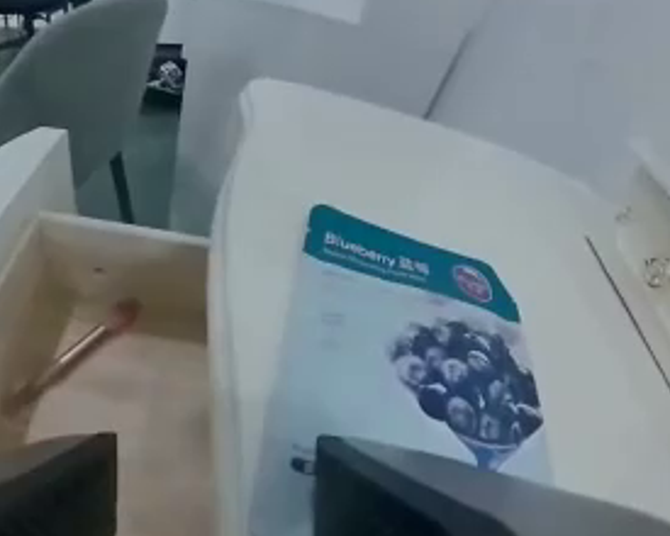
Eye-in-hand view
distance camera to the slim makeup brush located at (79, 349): 21.0 cm
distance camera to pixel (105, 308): 23.9 cm
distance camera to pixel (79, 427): 18.5 cm
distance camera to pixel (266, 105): 26.9 cm
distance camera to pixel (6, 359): 16.3 cm
